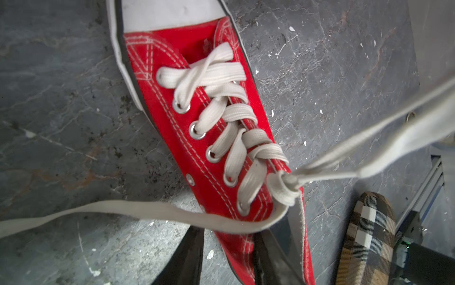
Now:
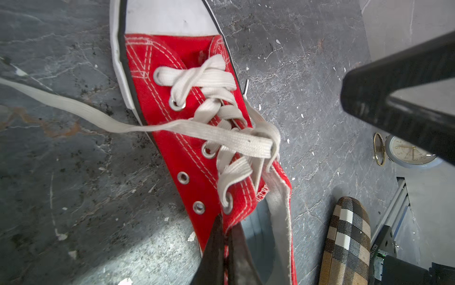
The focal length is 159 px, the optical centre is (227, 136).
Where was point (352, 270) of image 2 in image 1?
[372, 267]
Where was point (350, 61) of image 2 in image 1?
[382, 30]
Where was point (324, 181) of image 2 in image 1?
[345, 178]
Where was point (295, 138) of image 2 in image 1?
[313, 138]
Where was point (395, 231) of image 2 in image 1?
[424, 215]
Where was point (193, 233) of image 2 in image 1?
[212, 250]
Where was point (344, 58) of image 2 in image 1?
[374, 28]
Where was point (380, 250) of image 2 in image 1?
[405, 238]
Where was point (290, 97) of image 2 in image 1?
[307, 93]
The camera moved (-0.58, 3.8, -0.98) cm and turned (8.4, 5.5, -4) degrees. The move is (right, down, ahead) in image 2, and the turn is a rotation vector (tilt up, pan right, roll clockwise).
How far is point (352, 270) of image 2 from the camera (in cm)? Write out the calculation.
Match in image 1: (372, 267)
Lens distortion: small, but non-square pixels can throw off triangulation
Depth by eye ≈ 20.4 cm
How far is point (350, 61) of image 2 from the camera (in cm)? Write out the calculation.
Match in image 1: (382, 30)
Lens distortion: small, but non-square pixels can throw off triangulation
Depth by eye ≈ 35.1 cm
